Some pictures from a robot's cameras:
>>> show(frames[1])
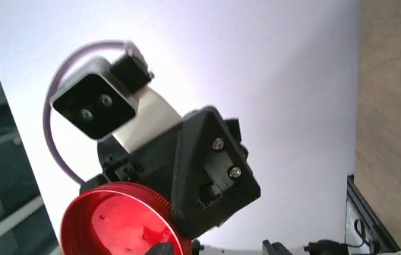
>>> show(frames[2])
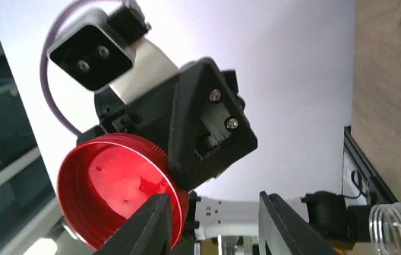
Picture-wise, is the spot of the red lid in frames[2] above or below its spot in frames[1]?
Above.
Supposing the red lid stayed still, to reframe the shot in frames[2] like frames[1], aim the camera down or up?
Up.
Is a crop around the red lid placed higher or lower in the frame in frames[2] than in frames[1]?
Higher.
